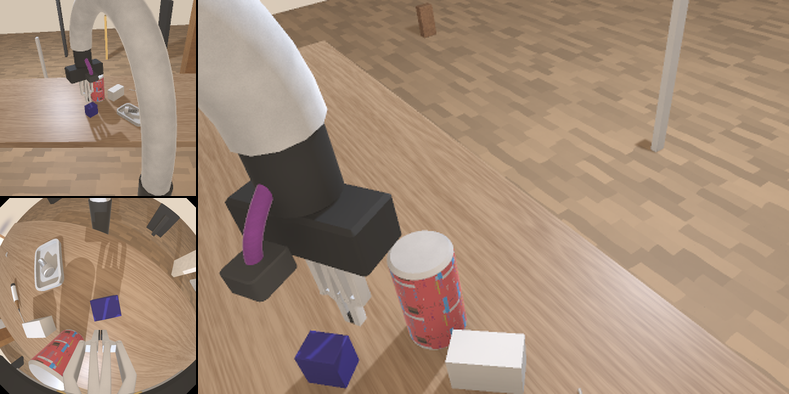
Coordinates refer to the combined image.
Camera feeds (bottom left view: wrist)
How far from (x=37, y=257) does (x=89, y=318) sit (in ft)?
0.704

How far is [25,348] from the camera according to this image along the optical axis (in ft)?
0.595

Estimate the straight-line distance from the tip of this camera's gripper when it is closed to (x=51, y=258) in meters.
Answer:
0.205

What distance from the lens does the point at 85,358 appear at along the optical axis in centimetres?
17.2

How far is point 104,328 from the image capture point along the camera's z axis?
170mm

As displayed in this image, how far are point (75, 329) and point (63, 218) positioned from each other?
1.960m

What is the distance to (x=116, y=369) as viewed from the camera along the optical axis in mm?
169

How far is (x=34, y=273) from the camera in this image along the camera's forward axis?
0.526ft

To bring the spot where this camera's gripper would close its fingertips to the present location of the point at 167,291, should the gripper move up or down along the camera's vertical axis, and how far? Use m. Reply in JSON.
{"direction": "up", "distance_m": 0.074}

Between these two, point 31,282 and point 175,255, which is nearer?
point 31,282

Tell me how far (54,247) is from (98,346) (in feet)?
0.903

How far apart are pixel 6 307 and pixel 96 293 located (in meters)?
0.386

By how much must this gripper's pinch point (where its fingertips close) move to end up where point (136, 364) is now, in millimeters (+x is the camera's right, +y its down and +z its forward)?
(111, 141, 36)

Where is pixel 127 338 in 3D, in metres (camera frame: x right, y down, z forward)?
(0.071, 0.100, 0.168)

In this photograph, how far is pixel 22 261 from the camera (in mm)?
179

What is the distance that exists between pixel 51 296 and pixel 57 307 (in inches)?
1.23

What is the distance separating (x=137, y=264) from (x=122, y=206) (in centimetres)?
215.7

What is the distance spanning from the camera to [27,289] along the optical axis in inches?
6.99

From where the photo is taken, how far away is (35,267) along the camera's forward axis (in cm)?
16.0

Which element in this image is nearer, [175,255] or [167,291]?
[167,291]

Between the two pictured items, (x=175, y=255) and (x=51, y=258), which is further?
(x=175, y=255)

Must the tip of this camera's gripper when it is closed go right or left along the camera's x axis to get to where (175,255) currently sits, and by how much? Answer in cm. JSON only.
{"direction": "right", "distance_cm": 150.2}

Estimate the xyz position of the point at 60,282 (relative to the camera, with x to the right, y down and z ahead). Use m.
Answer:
(-0.080, -0.029, 0.163)

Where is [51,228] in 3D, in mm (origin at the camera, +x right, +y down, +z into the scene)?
(-153, -222, 175)

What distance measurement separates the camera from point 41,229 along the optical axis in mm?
177
